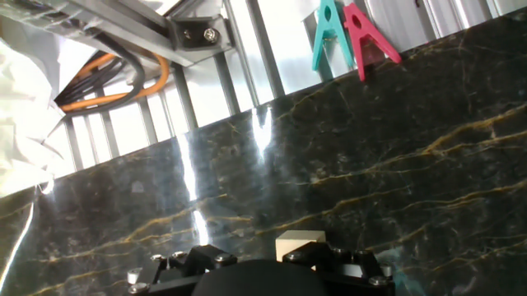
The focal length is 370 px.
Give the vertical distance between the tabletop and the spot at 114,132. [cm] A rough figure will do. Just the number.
0
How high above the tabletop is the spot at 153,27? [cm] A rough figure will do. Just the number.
7
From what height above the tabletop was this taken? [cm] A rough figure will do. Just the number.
29
